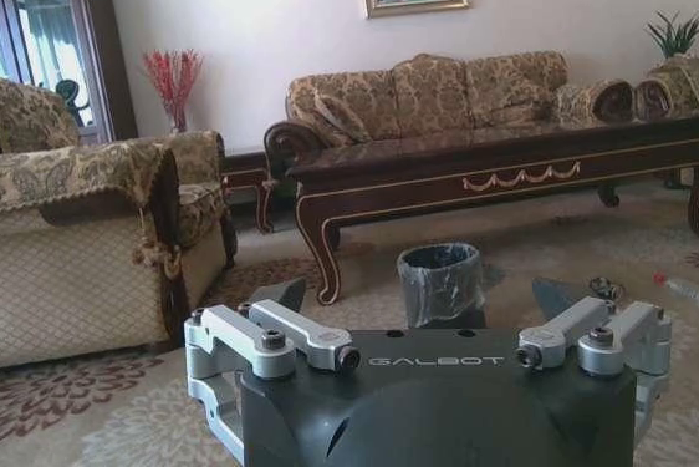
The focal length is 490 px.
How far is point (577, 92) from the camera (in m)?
3.17
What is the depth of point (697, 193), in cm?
193.6
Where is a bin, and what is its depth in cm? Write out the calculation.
Location: (439, 284)
Edges: (402, 289), (481, 283)
Size in pixels = sqrt((481 - 402)^2 + (289 - 283)^2) = 79 px
True size ≈ 20.6 cm
Distance from the camera = focal length * true size / size in pixels = 490 * 20.6 / 79 = 127.8 cm
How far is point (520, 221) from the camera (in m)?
2.58
